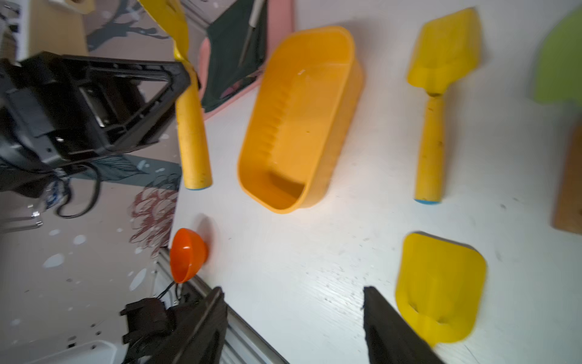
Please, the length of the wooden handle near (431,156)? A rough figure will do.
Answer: It's about 11 cm long.
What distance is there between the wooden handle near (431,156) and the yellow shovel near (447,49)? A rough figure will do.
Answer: 11 cm
